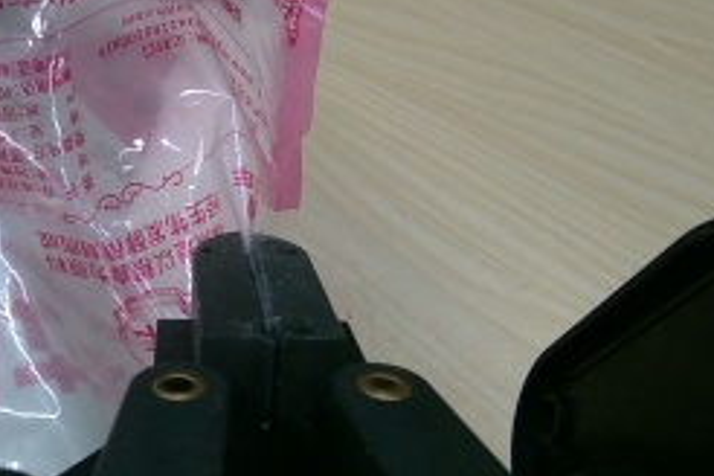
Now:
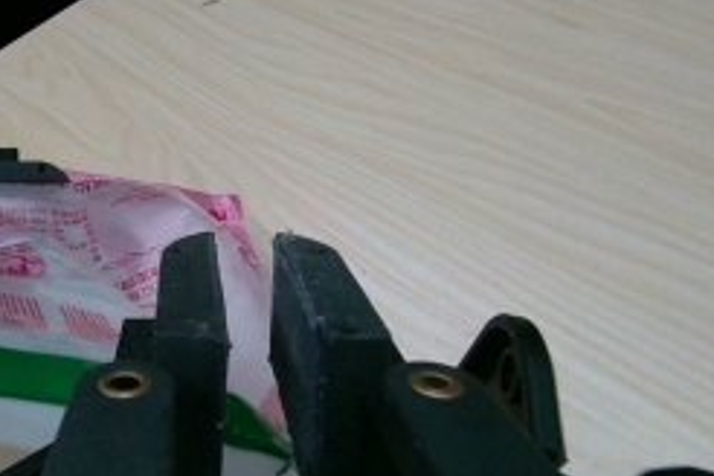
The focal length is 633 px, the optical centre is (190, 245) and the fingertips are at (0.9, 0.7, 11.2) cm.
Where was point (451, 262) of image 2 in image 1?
[502, 206]
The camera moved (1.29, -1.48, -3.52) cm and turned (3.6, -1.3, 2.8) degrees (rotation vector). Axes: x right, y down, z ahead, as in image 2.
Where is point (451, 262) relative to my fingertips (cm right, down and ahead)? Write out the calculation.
In image 1: (502, 206)
Lens distortion: small
Corrected for the turn = (502, 206) rotated by (-3.6, 1.3, -2.8) degrees = (518, 230)
Parallax in x = 518 − 451 = 67 px
Pixels from centre = 518 − 190 = 328 px
Depth = (focal length × move right − pixels from centre × move ahead) ÷ parallax = (633 × 1.29 − 328 × (-3.52)) ÷ 67 = (816.57 − (-1154.56)) ÷ 67 = 1971.13 ÷ 67 = 29.4 cm
Right of the camera = (x − centre x) × depth ÷ focal length = (451 − 190) × 29.4 ÷ 633 = 12.1 cm
Down from the camera = (y − centre y) × depth ÷ focal length = (262 − 245) × 29.4 ÷ 633 = 0.8 cm
Offset = (right, down, depth) − fingertips = (12.1, 0.8, 29.4) − (0.9, 0.7, 11.2) = (11.2, 0.1, 18.2) cm
Between the fingers? no
